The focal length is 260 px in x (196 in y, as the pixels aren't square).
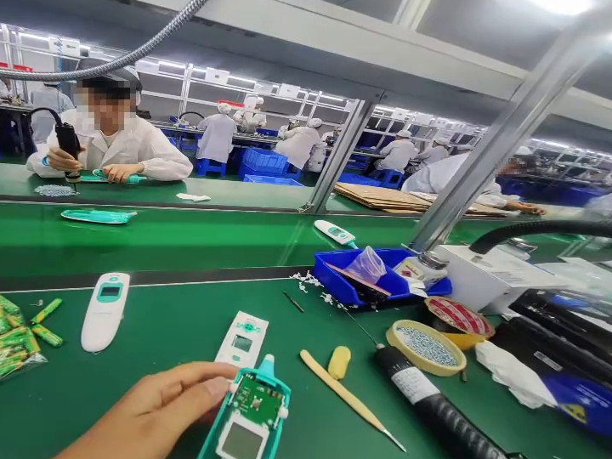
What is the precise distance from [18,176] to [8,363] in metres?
0.757

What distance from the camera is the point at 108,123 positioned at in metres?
0.624

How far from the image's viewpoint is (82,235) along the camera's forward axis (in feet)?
1.965

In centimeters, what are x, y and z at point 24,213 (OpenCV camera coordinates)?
(-82.8, -5.0, 57.8)

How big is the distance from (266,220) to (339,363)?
1.771 ft

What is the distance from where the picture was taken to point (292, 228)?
35.63 inches

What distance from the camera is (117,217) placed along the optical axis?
1.559ft

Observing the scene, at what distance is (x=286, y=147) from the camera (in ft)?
12.011

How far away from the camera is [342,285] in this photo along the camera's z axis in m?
0.462

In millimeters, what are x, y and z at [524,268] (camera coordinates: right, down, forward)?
(371, 85, 638)

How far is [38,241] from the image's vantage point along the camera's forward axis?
1.871ft

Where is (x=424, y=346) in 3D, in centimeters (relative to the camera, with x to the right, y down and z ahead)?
(15.0, 21.0, 46.3)

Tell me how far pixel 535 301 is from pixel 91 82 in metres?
1.094

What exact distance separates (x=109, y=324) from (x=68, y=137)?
52.5 cm

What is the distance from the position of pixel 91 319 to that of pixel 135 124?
838mm

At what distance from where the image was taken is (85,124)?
2.105ft

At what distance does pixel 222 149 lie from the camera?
3.080m
